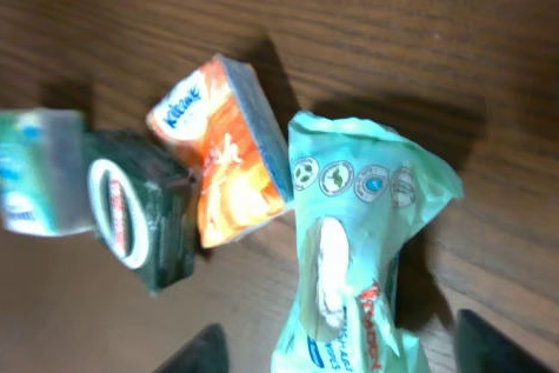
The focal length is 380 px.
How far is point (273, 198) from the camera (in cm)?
15.9
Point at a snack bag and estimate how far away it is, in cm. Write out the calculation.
Position in the image: (212, 121)
Opposite edges: (191, 75), (258, 225)
Apparent size = √((258 − 191)² + (225 − 75)²) = 164 px
True size ≈ 7.2 cm
Depth = focal length × true size ÷ apparent size = 380 × 7.2 ÷ 164 = 16.7 cm
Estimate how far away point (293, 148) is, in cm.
15.6
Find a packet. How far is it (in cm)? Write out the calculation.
Position in the image: (37, 134)
Opposite edges: (33, 109), (45, 236)
Apparent size = √((45 − 33)² + (236 − 109)²) = 128 px
True size ≈ 7.2 cm
Depth = focal length × true size ÷ apparent size = 380 × 7.2 ÷ 128 = 21.4 cm
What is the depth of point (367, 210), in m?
0.133
